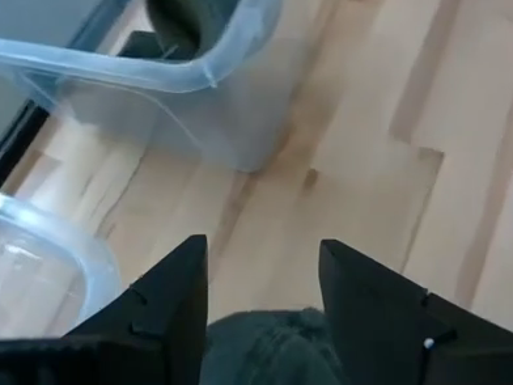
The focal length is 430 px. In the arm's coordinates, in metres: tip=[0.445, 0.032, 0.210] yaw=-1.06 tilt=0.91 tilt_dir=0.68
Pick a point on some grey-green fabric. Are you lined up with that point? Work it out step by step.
Grey-green fabric: pixel (271, 369)
Going straight down, the gripper lands at: (304, 342)
Error right in the image ~ -0.016 m
Error up in the image ~ -0.012 m
Image right, in the arm's axes = (cos(yaw), sin(yaw)) = (cos(-1.06), sin(-1.06)) = (0.489, -0.872)
Image up, in the arm's axes = (-sin(yaw), cos(yaw)) = (0.872, 0.489)
Move = error right * image right + error up * image up = -0.016 * (0.489, -0.872) + (-0.012) * (0.872, 0.489) = (-0.018, 0.008) m
Goal = tip + move = (0.445, 0.032) + (-0.018, 0.008) = (0.427, 0.040) m
Distance to move = sqrt((-0.018)**2 + 0.008**2) = 0.01970 m
Lined up (within 0.02 m)? 0.01970 < 0.02, so yes
